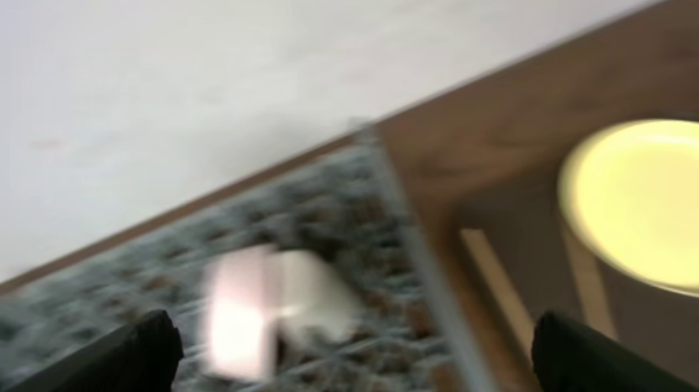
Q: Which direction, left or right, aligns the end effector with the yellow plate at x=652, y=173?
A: right
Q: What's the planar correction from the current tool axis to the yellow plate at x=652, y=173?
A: right by 11.8 inches / down by 3.4 inches
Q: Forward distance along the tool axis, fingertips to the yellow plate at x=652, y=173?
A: 11.5 inches
